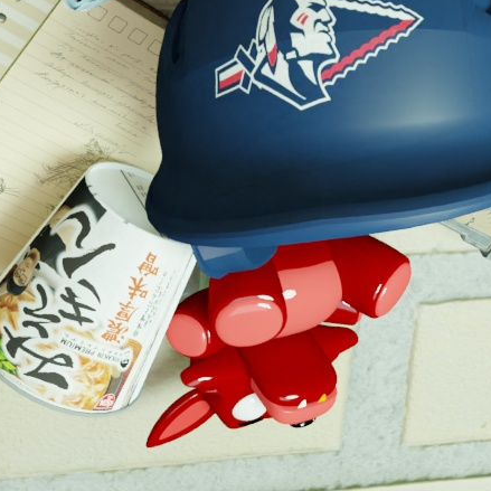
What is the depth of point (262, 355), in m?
0.677
